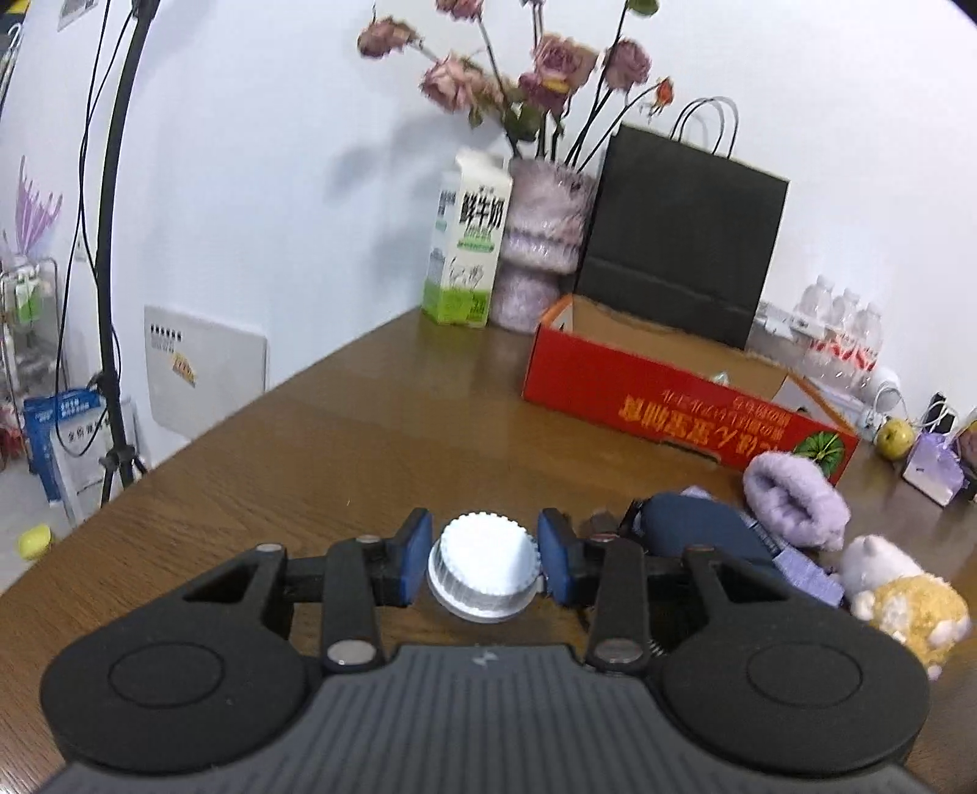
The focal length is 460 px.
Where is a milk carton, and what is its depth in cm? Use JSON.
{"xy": [468, 244], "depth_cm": 54.9}
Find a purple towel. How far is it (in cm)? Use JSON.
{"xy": [794, 495], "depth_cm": 26.5}
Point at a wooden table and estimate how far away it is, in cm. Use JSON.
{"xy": [305, 463], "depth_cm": 25.4}
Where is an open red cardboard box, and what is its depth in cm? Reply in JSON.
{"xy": [641, 391], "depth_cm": 36.3}
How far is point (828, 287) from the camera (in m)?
0.565
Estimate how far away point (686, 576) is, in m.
0.093
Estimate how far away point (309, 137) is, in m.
0.679
